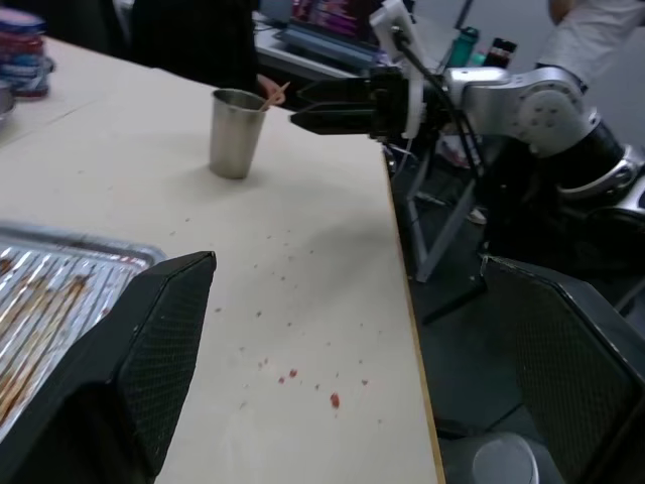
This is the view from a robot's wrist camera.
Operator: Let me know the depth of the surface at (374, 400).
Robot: 0.274 m.
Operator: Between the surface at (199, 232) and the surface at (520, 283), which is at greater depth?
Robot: The surface at (199, 232).
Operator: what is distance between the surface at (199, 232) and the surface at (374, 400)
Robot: 0.209 m.
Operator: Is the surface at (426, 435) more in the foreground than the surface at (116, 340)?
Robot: No.
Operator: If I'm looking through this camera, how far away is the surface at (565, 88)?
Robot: 0.325 m.
